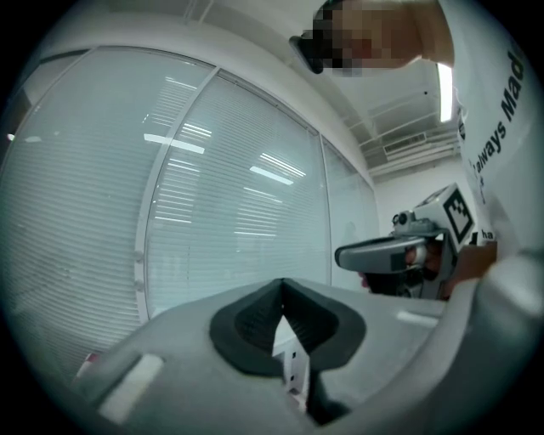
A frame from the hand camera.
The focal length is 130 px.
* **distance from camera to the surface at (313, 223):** 92.6 centimeters
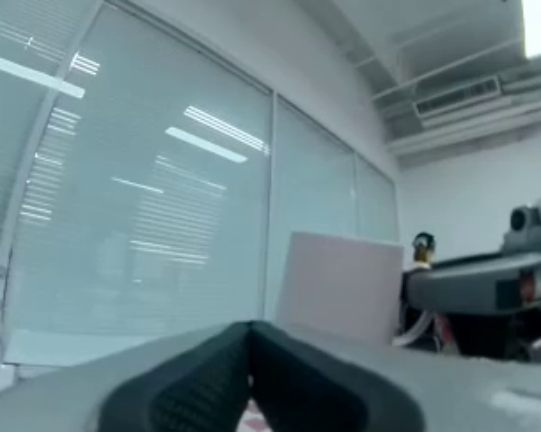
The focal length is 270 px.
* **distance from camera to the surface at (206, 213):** 123.9 centimeters
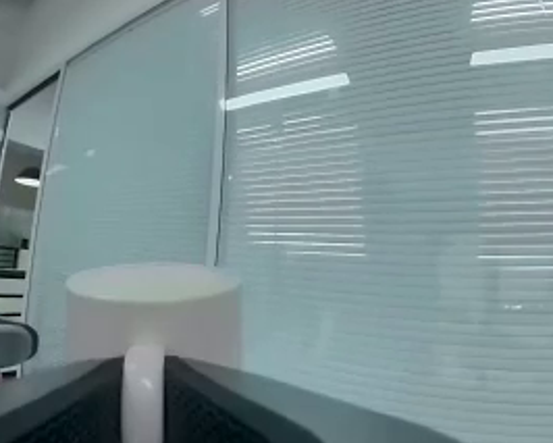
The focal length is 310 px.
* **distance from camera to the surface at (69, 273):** 124.1 centimeters
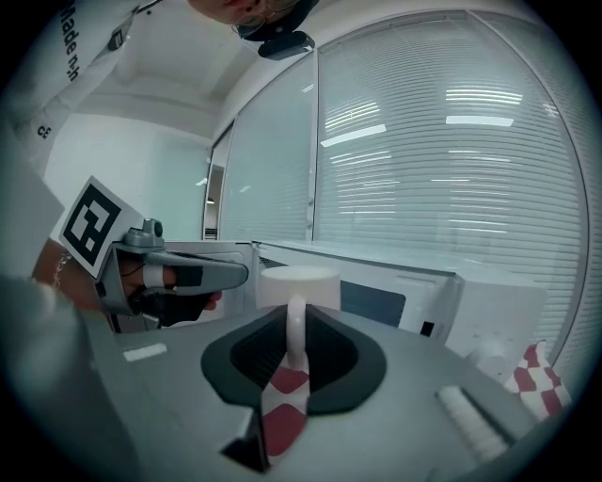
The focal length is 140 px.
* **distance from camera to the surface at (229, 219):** 124.3 centimeters
